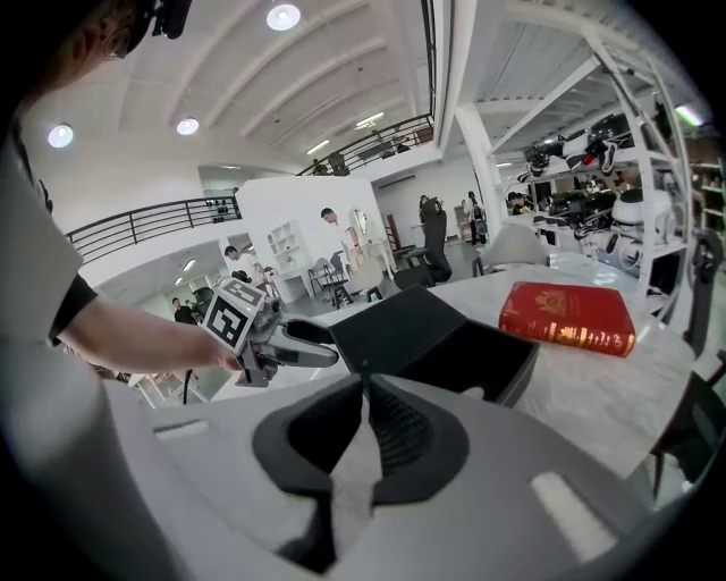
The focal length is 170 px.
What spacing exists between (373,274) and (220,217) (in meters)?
5.91

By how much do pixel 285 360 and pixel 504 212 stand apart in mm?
2780

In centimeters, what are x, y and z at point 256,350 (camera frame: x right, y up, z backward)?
(-14.7, -8.3, -20.6)

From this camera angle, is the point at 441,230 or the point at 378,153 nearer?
the point at 441,230

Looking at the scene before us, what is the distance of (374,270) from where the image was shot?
4.540ft

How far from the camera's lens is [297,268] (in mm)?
4238

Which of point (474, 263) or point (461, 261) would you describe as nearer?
point (474, 263)

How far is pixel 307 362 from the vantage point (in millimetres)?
217

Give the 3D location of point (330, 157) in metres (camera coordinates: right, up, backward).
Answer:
(-1.031, 4.105, -4.478)

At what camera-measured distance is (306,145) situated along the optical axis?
5.94m

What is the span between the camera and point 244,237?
4749 millimetres

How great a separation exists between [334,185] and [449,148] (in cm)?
283.9

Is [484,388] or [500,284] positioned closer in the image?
[484,388]

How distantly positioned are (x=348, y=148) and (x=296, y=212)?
264.0 centimetres

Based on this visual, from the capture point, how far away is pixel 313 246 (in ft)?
13.12

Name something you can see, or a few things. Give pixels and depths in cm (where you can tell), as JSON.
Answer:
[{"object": "red book", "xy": [564, 321]}, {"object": "box", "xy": [454, 339], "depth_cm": 24.8}]

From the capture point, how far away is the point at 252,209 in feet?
13.06

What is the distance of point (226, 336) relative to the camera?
184 millimetres
